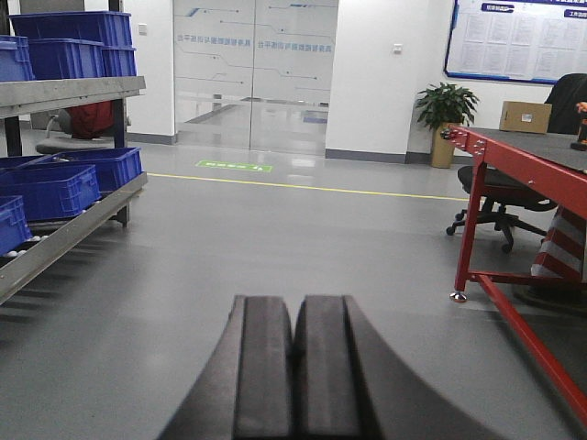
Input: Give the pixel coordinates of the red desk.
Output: column 514, row 148
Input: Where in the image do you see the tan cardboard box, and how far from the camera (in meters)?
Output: column 525, row 115, 2.37 m
